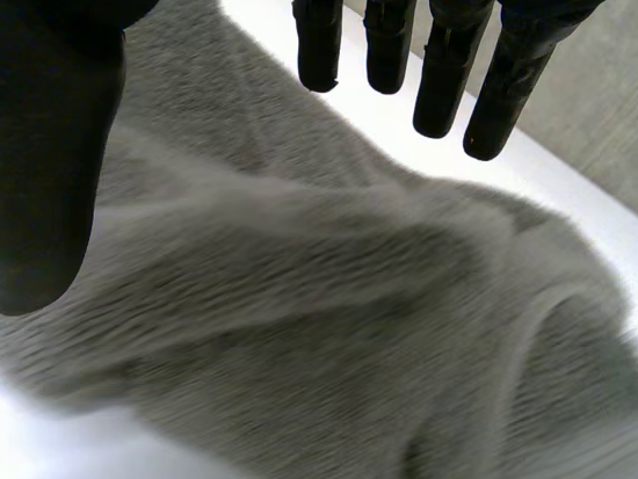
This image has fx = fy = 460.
Q1. Check which of the surface at (132,429) and the surface at (539,183) is farther from the camera.
A1. the surface at (539,183)

Q2. The surface at (593,178) — depth? Round it.
A2. The depth is 24 in.

Q3. Looking at this photo, what's the depth of the surface at (614,69)? Round it.
A3. It's roughly 23 in from the lens.

Q4. Checking: how far is the surface at (132,429) from the surface at (556,194)? Round it.
A4. About 20 in apart.

Q5. Between the surface at (593,178) and the surface at (551,106), what's the distance? Round it.
A5. Roughly 4 in.

Q6. Report the depth value at the surface at (551,106). Round it.
A6. It's 25 in away.

Q7. Estimate the camera's range to the surface at (608,1). Round it.
A7. 22 in from the camera.

